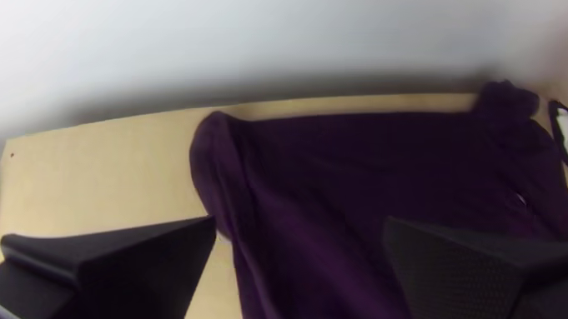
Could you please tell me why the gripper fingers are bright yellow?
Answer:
The gripper fingers are actually dark, close to black, rather than bright yellow.
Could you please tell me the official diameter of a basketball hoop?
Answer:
18 inches (about 46 cm)
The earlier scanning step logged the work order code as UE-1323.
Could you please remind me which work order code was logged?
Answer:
UE-1323
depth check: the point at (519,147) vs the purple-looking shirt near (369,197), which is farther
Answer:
The point at (519,147).
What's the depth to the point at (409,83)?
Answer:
519 millimetres.
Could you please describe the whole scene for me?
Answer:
A dark purple piece of fabric, possibly a garment, lies spread over a light wooden surface. Two dark gripper fingers reach in from the lower corners, and a pale, plain area fills the top of the view.
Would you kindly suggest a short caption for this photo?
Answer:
Gripper above dark purple fabric
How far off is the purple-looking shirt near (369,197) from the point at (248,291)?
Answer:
154 millimetres.
